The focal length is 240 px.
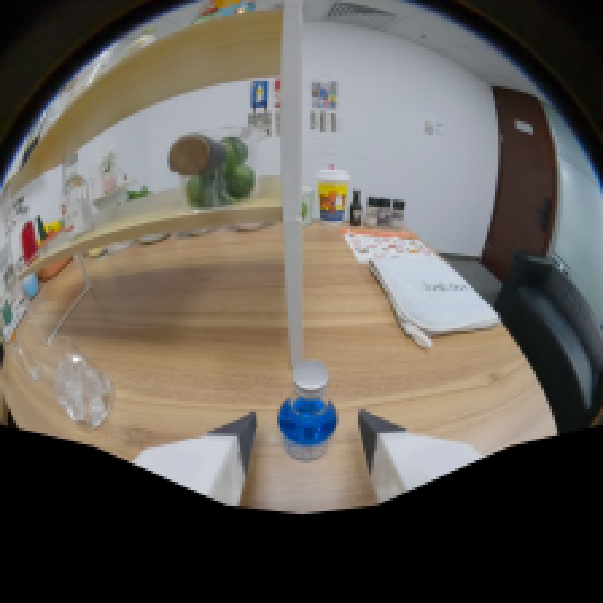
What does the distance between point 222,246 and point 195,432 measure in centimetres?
41.0

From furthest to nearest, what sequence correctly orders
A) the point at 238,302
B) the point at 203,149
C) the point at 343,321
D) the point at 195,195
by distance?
the point at 238,302 > the point at 343,321 > the point at 195,195 > the point at 203,149

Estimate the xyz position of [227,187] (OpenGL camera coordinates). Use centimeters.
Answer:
(-4.7, 7.4, -13.2)

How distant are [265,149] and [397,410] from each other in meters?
1.956

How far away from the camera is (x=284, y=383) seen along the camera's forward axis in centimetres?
22.0

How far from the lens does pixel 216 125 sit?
1.387 m

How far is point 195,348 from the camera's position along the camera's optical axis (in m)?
0.253

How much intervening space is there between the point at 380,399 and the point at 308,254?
0.318m

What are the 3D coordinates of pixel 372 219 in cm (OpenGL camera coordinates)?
(19.1, 22.5, -58.3)

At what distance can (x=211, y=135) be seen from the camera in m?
0.108

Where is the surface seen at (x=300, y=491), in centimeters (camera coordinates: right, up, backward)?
(-0.1, -14.3, -13.5)

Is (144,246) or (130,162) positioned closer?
(144,246)

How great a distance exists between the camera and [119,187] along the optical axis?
1.076 m

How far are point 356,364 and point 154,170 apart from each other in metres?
2.258

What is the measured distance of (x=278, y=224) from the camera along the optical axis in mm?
602

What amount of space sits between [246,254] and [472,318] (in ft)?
1.361

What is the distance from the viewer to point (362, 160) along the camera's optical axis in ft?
5.427

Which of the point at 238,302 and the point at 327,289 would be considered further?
the point at 327,289

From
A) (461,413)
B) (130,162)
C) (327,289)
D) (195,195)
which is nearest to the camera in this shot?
(195,195)

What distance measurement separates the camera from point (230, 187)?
0.437ft

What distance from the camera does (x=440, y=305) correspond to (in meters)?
0.289

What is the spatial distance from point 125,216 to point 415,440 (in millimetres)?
277

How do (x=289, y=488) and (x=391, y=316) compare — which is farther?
(x=391, y=316)
